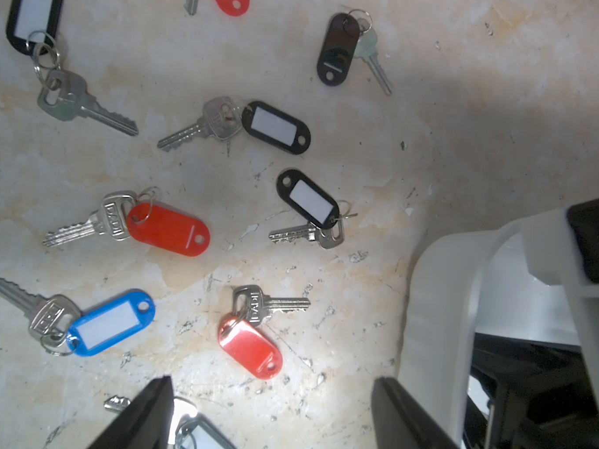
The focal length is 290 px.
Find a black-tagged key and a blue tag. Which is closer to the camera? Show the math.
Black-tagged key: at (267, 122), depth ≈ 19.3 cm
Blue tag: at (123, 316), depth ≈ 17.1 cm
Depths: 17.1 < 19.3
Closer to the camera: blue tag
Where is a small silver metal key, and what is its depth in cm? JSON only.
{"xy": [74, 105], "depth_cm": 16.8}
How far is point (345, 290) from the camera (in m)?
0.208
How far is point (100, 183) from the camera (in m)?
0.171
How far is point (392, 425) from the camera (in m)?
0.081
